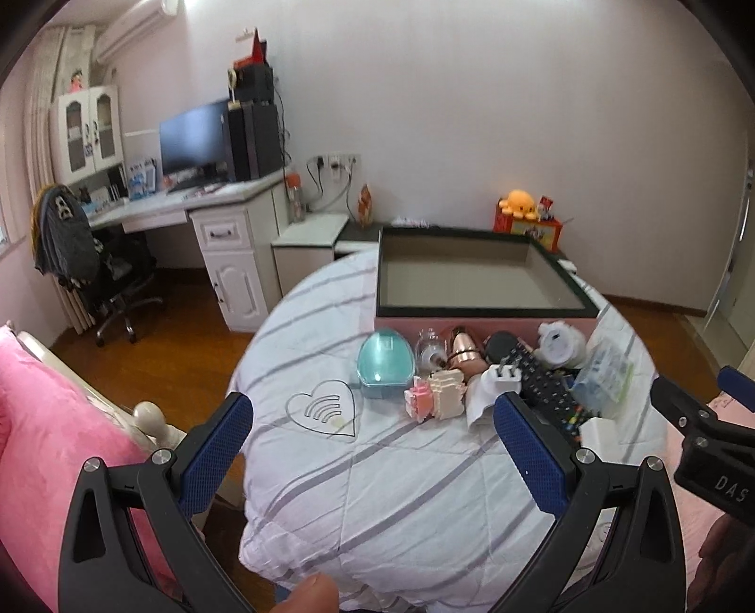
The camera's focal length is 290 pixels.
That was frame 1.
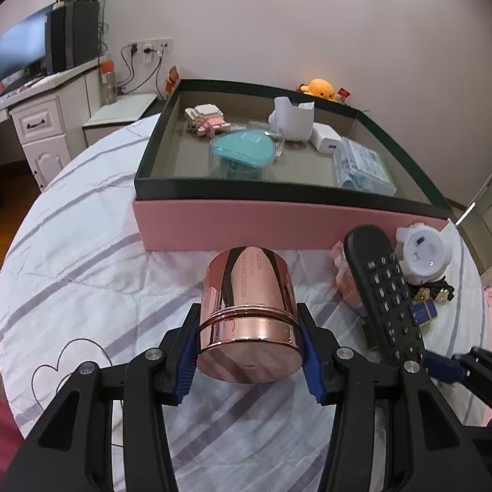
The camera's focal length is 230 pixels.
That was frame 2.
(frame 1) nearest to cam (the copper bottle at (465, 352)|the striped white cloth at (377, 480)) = striped white cloth
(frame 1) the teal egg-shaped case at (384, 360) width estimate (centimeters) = 5.4
